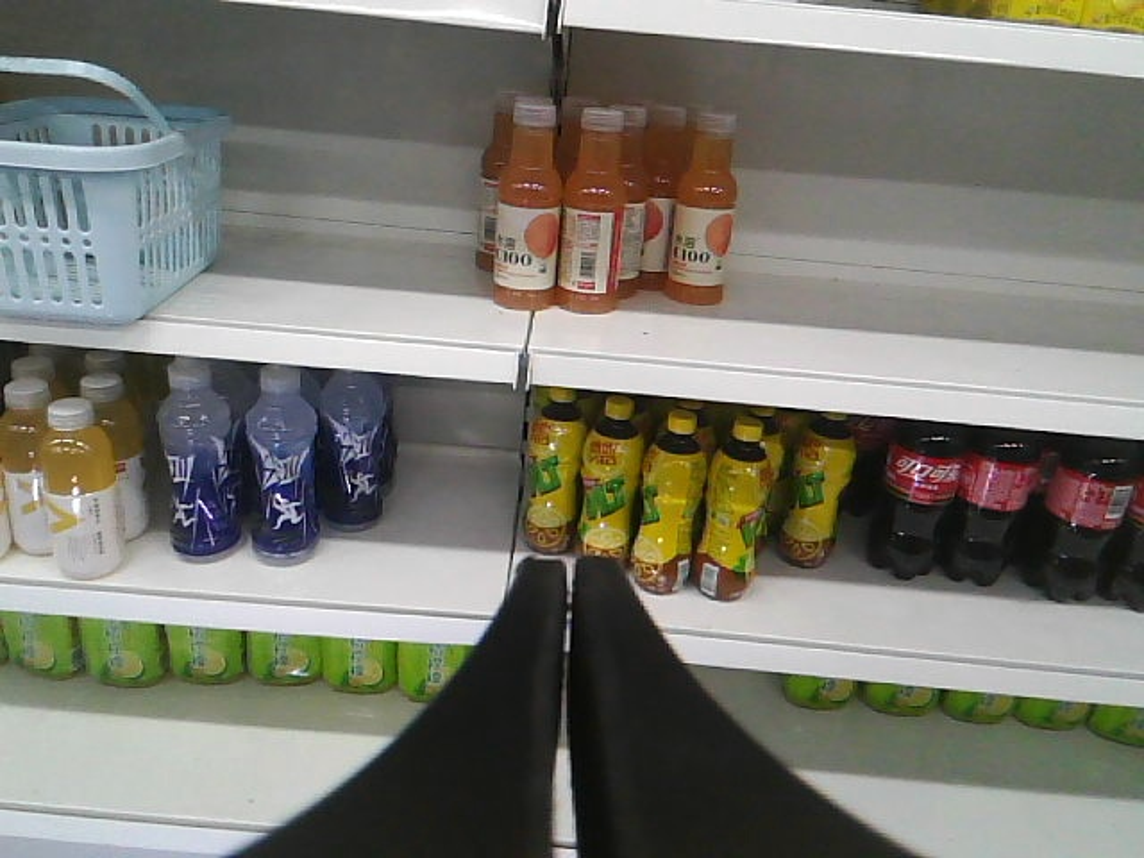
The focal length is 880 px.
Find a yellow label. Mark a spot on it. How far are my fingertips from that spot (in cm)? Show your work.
Where the fingertips would meet: at (570, 621), depth: about 12.0 cm
Yellow label: at (610, 472), depth: about 93.5 cm
Ahead = object depth - fingertip depth = 93.5 - 12.0 = 81.5 cm
Right of the fingertips: about 4.3 cm
Down from the fingertips: about 4.6 cm
Total distance = sqrt(ahead^2 + right^2 + down^2) = sqrt(81.5^2 + 4.3^2 + 4.6^2) = 81.7 cm
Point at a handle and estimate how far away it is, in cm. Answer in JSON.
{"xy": [81, 67], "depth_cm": 67.4}
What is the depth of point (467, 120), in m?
1.045
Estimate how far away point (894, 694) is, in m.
1.152
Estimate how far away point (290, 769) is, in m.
1.025
